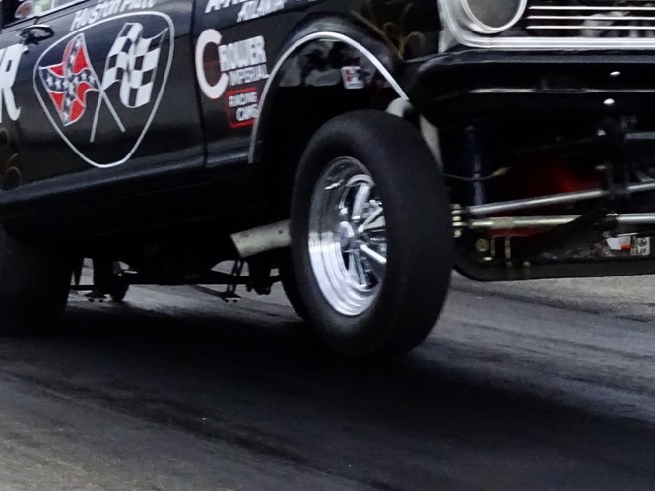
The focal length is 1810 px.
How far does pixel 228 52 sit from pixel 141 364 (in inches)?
63.6

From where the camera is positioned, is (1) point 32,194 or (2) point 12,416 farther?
(1) point 32,194

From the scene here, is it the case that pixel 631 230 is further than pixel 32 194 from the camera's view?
No

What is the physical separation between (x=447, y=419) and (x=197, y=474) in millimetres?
1166

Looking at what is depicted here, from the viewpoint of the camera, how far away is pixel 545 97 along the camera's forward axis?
16.7 feet

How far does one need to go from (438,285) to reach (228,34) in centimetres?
131

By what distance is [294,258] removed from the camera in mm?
5697

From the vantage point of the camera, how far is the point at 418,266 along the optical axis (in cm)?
516

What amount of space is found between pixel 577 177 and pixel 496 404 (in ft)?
3.49

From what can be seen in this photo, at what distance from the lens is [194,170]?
6177mm

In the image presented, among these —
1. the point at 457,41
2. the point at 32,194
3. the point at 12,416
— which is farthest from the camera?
the point at 32,194

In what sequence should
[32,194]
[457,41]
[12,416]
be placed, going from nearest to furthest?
1. [457,41]
2. [12,416]
3. [32,194]

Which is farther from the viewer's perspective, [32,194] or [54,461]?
[32,194]

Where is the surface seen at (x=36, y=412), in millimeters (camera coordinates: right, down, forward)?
(-963, 555, 6006)

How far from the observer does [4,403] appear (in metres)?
6.14

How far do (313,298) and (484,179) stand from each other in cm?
65

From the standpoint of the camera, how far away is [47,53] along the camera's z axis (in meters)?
7.10

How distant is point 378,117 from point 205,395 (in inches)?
60.0

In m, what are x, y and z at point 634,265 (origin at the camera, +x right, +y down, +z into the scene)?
(0.97, 0.06, 5.70)

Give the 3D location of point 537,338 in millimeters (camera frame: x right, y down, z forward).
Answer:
(947, 422, 8166)

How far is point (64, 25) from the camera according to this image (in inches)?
281

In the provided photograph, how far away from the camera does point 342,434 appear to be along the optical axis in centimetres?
574

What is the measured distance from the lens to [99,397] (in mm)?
6333
